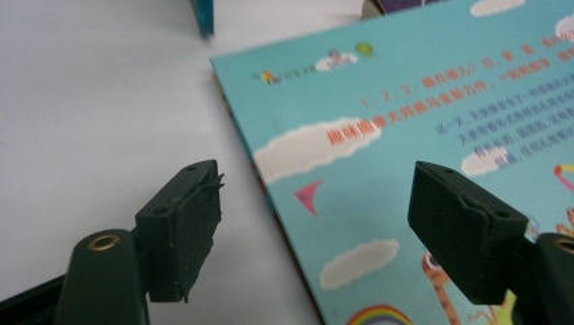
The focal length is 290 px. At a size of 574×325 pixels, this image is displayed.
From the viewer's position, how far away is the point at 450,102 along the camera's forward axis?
14.5cm

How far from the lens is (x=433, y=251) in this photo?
0.267ft

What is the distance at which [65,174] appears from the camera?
0.366ft

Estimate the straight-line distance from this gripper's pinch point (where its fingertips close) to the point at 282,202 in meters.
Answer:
0.014

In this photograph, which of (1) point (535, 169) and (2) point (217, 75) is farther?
(2) point (217, 75)

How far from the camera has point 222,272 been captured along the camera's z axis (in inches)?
4.17

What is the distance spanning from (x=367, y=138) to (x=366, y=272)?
54mm

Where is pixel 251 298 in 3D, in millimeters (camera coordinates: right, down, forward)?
(-13, 48, 104)

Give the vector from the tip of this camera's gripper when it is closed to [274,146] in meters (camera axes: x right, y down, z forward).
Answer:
(-0.015, -0.015, 0.015)

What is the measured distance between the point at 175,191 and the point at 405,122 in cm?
10.1

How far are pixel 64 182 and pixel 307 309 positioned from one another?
0.336 feet

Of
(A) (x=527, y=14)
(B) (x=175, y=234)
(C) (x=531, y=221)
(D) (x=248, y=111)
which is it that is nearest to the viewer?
(B) (x=175, y=234)

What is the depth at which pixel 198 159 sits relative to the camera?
0.426 feet

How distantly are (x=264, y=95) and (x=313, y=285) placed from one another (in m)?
0.087

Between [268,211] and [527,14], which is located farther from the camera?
[527,14]

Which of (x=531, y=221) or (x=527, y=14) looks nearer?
(x=531, y=221)

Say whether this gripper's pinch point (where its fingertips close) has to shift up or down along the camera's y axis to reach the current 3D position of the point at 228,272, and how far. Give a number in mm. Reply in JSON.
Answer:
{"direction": "down", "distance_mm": 32}

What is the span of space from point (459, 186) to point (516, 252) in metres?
0.019

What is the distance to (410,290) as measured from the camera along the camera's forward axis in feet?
0.299

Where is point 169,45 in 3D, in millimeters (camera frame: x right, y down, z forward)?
(-67, -67, 166)

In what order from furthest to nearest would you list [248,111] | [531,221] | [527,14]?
1. [527,14]
2. [248,111]
3. [531,221]

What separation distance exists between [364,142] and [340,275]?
0.054 metres

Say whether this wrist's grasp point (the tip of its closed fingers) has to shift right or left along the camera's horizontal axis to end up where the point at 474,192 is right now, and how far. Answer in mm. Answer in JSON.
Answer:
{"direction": "right", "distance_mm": 36}

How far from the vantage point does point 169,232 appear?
63 millimetres

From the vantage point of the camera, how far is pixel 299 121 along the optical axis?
0.444 feet

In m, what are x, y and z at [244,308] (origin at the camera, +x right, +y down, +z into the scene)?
(-0.015, 0.050, 0.101)

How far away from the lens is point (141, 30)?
0.167 m
